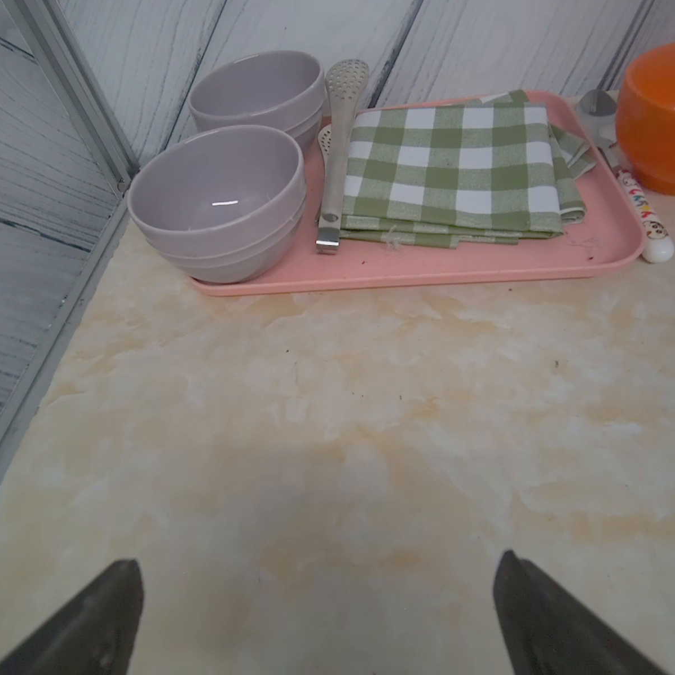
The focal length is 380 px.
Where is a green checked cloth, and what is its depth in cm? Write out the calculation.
Pixel: (452, 162)
Edges: (346, 176), (581, 163)
Size in pixels = sqrt((581 - 346)^2 + (176 - 163)^2) = 235 px
Actual size: about 17.4 cm
Distance = focal length * actual size / size in pixels = 380 * 17.4 / 235 = 28.1 cm
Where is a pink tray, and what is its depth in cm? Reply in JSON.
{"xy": [428, 270], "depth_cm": 24.7}
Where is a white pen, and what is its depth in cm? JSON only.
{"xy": [649, 225], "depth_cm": 23.8}
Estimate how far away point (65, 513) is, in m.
0.201
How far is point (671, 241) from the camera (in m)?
0.232
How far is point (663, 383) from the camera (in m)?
0.194
